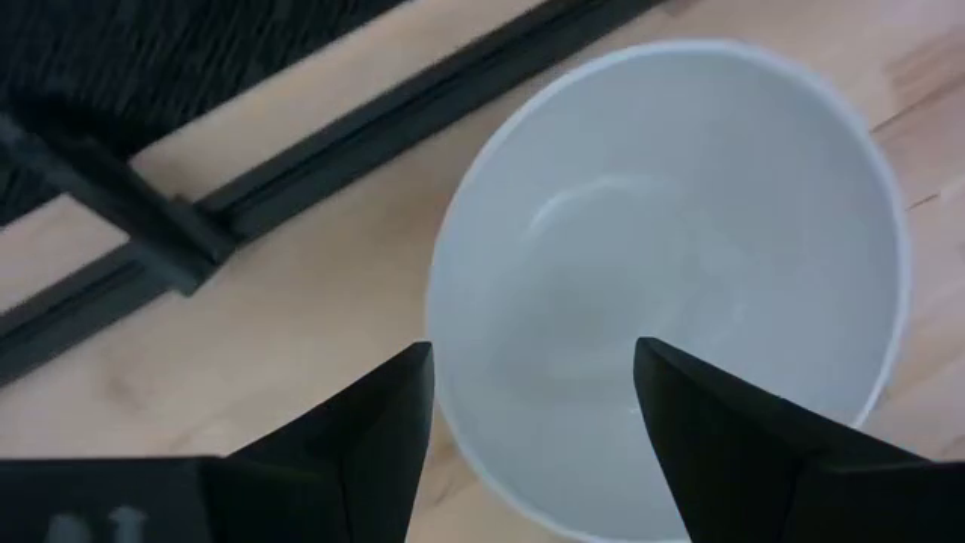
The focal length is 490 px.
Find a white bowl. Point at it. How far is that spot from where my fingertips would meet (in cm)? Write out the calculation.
Where the fingertips would meet: at (532, 361), depth ≈ 11.0 cm
White bowl: at (674, 211), depth ≈ 19.8 cm
Ahead = object depth − fingertip depth = 19.8 − 11.0 = 8.8 cm
Right of the fingertips ≈ 6.6 cm
Down from the fingertips ≈ -4.5 cm
Distance = √(ahead² + right² + down²) = √(8.8² + 6.6² + (-4.5)²) = 11.9 cm
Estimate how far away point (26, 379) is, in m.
0.183
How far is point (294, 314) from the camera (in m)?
0.195
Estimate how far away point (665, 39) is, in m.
0.203
